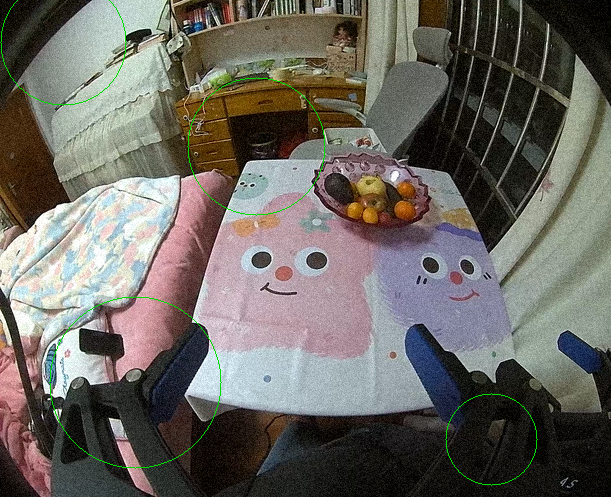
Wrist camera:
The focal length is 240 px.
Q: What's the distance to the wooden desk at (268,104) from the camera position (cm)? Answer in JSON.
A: {"result_cm": 113.5}
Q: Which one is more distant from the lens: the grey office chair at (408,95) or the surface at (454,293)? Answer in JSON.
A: {"result": "grey office chair at (408,95)"}
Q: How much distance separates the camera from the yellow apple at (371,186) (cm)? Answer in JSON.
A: {"result_cm": 50.7}
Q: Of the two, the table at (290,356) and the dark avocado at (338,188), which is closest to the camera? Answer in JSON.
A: {"result": "table"}
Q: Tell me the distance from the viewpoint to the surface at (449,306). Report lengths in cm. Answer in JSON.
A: {"result_cm": 39.5}
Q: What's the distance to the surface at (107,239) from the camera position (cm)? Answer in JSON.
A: {"result_cm": 69.9}
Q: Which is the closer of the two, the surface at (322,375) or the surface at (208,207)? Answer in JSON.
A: {"result": "surface at (322,375)"}
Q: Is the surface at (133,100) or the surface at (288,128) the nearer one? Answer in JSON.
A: {"result": "surface at (133,100)"}
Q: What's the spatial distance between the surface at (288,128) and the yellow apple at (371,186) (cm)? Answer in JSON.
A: {"result_cm": 138.8}
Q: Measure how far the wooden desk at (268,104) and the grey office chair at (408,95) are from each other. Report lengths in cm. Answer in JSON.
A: {"result_cm": 82.4}
